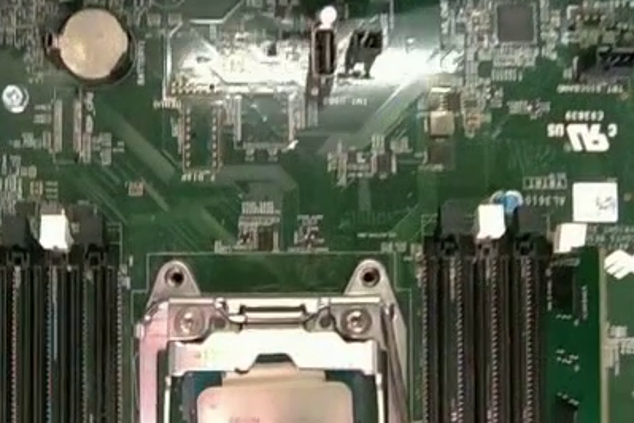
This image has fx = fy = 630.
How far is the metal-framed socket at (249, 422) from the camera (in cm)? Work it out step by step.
Real size: about 7.6 cm
Opposite edges: (139, 422), (407, 422)
Apparent size = 407 - 139 = 268 px
Distance from the camera = focal length * real size / apparent size = 630 * 7.6 / 268 = 17.9 cm
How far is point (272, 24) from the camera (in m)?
0.183
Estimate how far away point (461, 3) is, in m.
0.184
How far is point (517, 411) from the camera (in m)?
0.177
